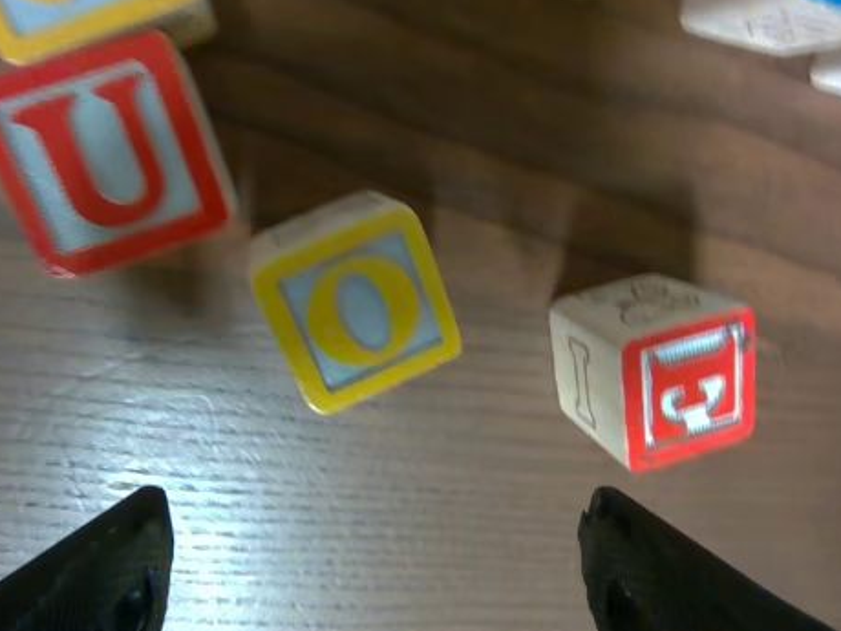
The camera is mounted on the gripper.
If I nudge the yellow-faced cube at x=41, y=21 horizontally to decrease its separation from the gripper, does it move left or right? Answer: right
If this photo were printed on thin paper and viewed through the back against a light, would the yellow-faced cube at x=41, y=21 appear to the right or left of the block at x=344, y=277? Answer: right
